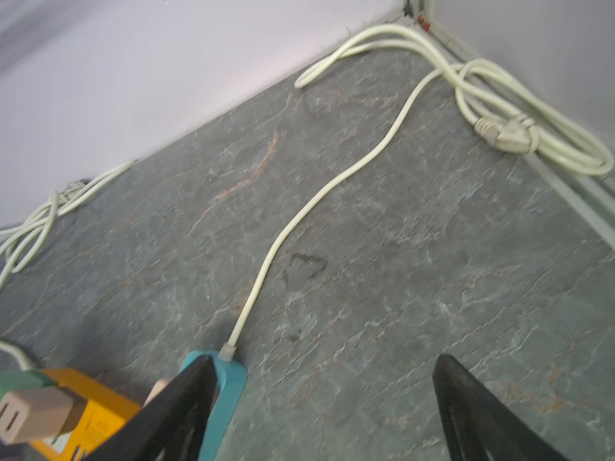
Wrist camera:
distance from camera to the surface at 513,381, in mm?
It's roughly 175 mm from the lens.
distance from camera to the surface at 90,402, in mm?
It's roughly 260 mm from the lens.
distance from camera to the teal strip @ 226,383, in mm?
It's roughly 219 mm from the lens.
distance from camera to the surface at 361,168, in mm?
It's roughly 291 mm from the lens.
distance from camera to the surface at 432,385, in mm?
It's roughly 192 mm from the lens.
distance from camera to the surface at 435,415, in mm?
It's roughly 185 mm from the lens.
